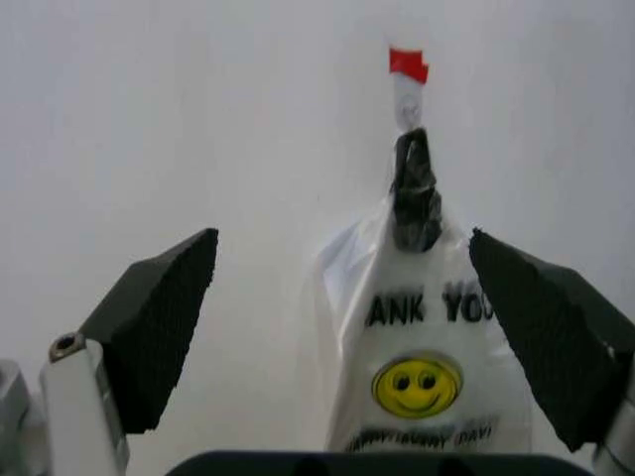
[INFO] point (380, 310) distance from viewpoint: 43 cm.
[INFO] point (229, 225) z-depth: 38 cm.
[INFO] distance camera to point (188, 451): 39 cm.
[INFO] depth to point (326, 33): 40 cm.
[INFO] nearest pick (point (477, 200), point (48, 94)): Point (48, 94).
